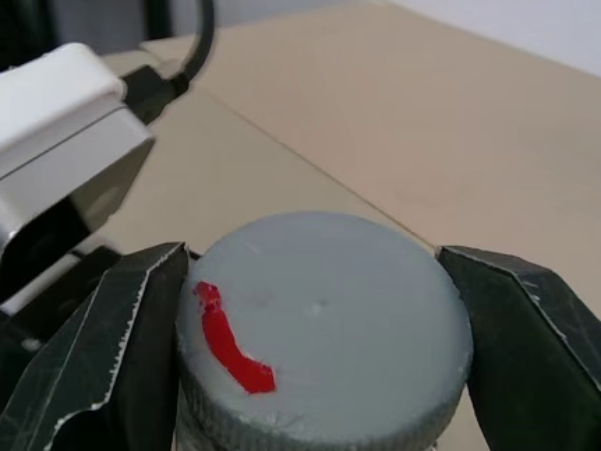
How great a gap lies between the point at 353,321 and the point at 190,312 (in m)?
0.025

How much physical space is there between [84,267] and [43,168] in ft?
0.204

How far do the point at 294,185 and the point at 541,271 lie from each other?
1.090 ft

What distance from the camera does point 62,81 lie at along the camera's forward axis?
0.111 meters

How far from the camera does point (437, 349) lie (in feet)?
0.270

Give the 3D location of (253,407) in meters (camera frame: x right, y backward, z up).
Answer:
(-0.006, -0.073, -0.024)

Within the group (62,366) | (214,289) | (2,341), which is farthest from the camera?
(2,341)

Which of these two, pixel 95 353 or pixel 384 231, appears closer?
pixel 95 353

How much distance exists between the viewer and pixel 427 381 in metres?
0.079

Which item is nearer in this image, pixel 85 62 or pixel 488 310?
pixel 488 310

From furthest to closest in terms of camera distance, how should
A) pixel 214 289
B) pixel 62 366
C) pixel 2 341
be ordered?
pixel 2 341 → pixel 214 289 → pixel 62 366

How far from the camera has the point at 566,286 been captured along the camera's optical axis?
0.075 metres

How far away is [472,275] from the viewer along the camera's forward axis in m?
0.089

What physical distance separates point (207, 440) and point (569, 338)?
5.0cm

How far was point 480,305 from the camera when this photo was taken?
0.281 feet

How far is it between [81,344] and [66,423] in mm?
10

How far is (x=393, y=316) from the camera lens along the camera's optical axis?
0.282 feet

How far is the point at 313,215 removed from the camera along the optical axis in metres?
0.103

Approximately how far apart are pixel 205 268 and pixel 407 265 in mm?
34

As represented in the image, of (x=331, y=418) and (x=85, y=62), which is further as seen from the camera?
(x=85, y=62)

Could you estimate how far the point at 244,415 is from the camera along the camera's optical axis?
0.072 metres

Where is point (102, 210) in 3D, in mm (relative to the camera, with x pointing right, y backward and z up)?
(-49, -134, 4)

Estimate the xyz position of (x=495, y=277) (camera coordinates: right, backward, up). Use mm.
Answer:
(28, -82, -7)
